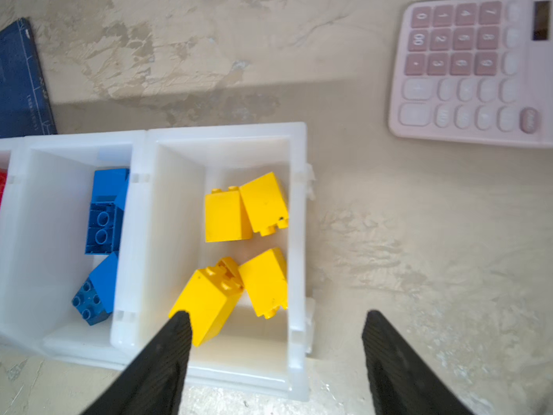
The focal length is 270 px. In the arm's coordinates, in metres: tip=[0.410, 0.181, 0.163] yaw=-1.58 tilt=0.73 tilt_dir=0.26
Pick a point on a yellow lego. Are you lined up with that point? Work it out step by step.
Yellow lego: at (264, 271)
Spot straight below the gripper: (300, 295)
Error right in the picture ≈ -0.035 m
Error up in the picture ≈ 0.008 m
Picture right, in the arm's axes = (cos(yaw), sin(yaw)) = (cos(-1.58), sin(-1.58)) = (-0.009, -1.000)
Picture up, in the arm's axes = (-sin(yaw), cos(yaw)) = (1.000, -0.009)
Move = error right × picture right + error up × picture up = -0.035 × (-0.009, -1.000) + 0.008 × (1.000, -0.009) = (0.008, 0.035) m
Goal = tip + move = (0.410, 0.181) + (0.008, 0.035) = (0.418, 0.216) m
Distance to move = √(0.008² + 0.035²) = 0.036 m
Lined up (within 0.02 m)? 0.036 ≥ 0.02, so no
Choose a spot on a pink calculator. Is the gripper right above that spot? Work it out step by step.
Pink calculator: at (518, 70)
Spot straight below the gripper: (300, 295)
Error right in the picture ≈ 0.165 m
Error up in the picture ≈ 0.150 m
Picture right, in the arm's axes = (cos(yaw), sin(yaw)) = (cos(-1.58), sin(-1.58)) = (-0.009, -1.000)
Picture up, in the arm's axes = (-sin(yaw), cos(yaw)) = (1.000, -0.009)
Move = error right × picture right + error up × picture up = 0.165 × (-0.009, -1.000) + 0.150 × (1.000, -0.009) = (0.149, -0.166) m
Goal = tip + move = (0.410, 0.181) + (0.149, -0.166) = (0.559, 0.015) m
Distance to move = √(0.149² + (-0.166)²) = 0.223 m
Lined up (within 0.02 m)? 0.223 ≥ 0.02, so no
